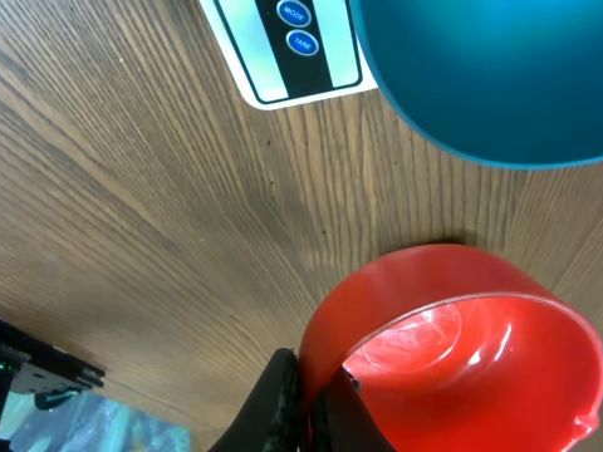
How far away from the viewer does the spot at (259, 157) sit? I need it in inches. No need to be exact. Around 10 inches.
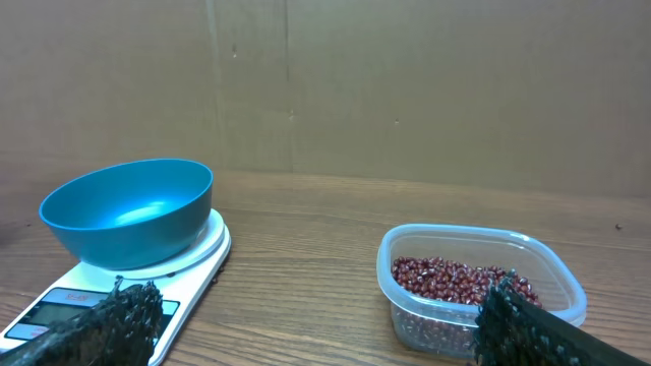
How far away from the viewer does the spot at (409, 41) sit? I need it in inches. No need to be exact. Around 20 inches.
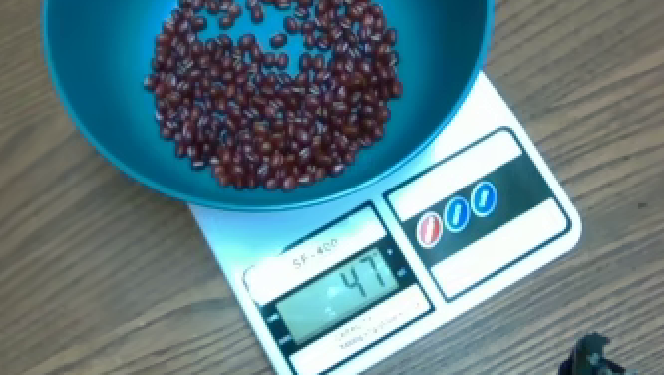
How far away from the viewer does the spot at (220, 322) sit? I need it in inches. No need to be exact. Around 12 inches.
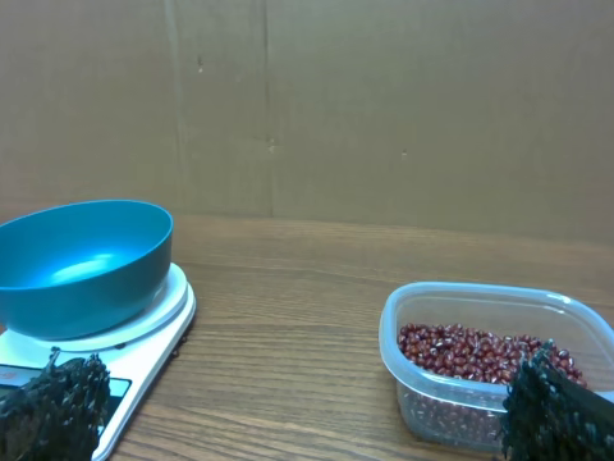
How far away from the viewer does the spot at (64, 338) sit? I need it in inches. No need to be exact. Around 13 inches.
